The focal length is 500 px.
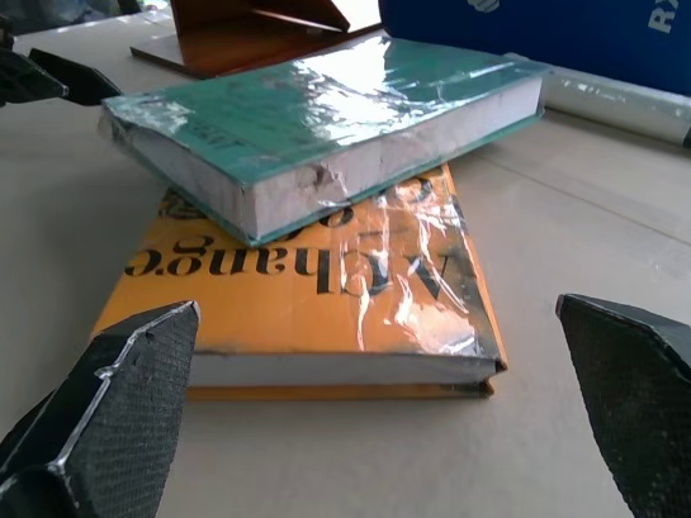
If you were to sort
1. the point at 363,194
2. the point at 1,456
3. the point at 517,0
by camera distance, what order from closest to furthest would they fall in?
the point at 1,456, the point at 363,194, the point at 517,0

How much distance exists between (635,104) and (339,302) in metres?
0.284

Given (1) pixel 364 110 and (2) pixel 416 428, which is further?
(1) pixel 364 110

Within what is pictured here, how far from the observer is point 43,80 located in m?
0.304

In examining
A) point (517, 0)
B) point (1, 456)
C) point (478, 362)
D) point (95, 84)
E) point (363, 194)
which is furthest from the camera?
point (517, 0)

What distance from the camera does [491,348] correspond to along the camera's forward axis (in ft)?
0.590

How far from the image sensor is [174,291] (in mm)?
198

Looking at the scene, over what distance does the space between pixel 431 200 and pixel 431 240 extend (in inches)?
1.32

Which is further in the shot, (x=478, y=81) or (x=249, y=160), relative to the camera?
(x=478, y=81)

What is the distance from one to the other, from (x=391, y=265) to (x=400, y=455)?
3.04 inches

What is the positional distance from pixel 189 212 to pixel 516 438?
17.5cm

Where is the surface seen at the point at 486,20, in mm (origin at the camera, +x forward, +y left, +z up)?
(456, -127, 216)

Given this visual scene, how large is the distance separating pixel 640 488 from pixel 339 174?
18.2cm

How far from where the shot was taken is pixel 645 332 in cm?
7.6

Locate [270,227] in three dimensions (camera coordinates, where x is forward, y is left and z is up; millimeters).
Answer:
(219, 33, 14)

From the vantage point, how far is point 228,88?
308mm

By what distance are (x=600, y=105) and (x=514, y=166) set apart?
0.094 metres

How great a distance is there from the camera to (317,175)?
0.226 metres

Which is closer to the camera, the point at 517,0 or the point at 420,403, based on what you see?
the point at 420,403

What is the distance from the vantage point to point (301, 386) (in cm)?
19.1

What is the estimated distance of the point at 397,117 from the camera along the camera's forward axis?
0.265 meters

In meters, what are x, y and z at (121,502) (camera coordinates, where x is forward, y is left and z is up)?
(0.065, 0.030, -0.032)

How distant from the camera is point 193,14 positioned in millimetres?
551
